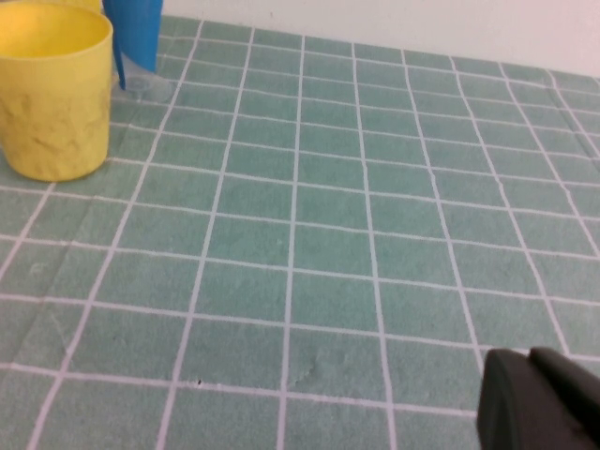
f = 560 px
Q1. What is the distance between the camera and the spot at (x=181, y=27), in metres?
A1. approximately 0.548m

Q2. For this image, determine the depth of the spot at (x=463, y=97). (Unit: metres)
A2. approximately 0.527m

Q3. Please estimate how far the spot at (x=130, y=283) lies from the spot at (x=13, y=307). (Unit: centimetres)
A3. approximately 5.5cm

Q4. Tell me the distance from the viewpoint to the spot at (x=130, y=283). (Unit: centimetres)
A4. approximately 29.7cm

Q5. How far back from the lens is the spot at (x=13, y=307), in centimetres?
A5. approximately 27.5cm

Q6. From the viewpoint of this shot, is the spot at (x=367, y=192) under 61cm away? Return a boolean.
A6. true

